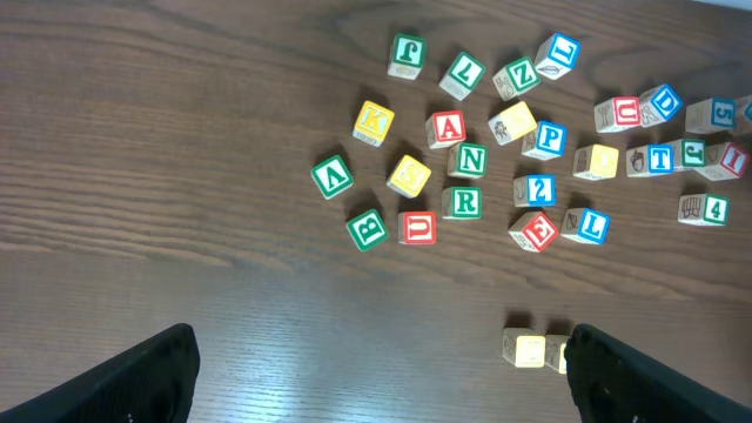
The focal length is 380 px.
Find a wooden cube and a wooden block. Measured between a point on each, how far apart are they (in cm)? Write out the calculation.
Wooden cube: at (534, 230), depth ≈ 37.6 cm
Wooden block: at (408, 46), depth ≈ 36.6 cm
Offset in the image plane ≈ 21.7 cm
Depth offset = 37.6 - 36.6 = 1.0 cm
Total distance = √(offset in the image plane² + depth offset²) = √(21.7² + 1.0²) = 21.7 cm
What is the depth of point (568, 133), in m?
0.418
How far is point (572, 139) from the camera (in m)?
0.418
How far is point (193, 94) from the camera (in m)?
0.366
